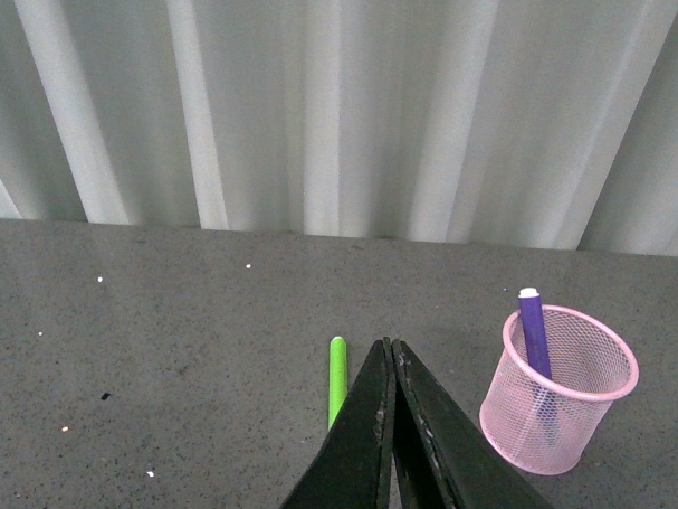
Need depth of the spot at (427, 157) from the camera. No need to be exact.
Roughly 22 inches.
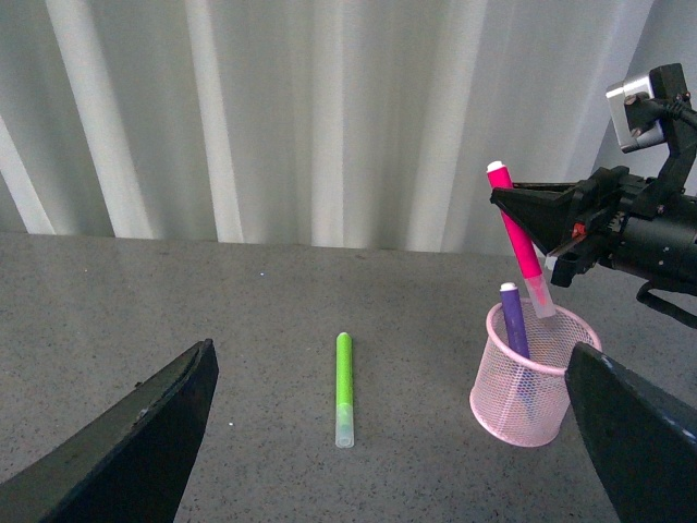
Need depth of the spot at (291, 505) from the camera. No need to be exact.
Roughly 13 inches.
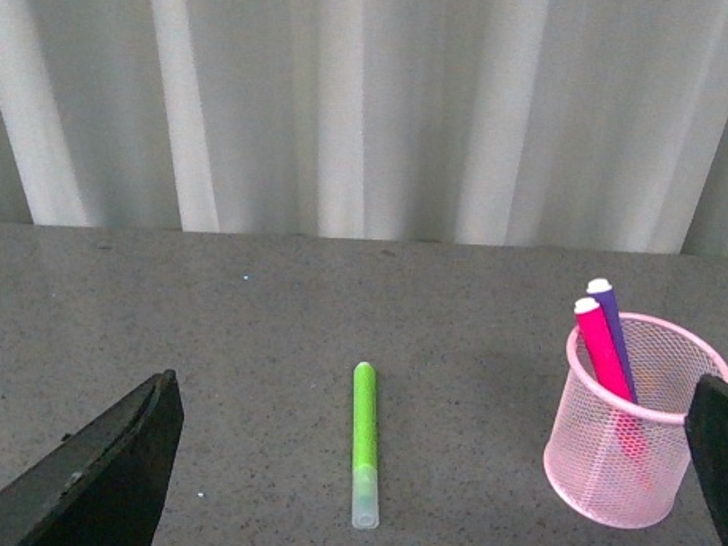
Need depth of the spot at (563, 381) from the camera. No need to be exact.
Roughly 19 inches.
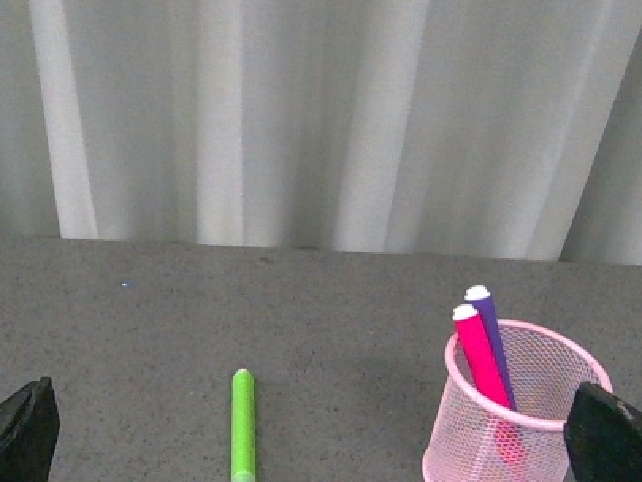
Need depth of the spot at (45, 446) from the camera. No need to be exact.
Roughly 4 inches.
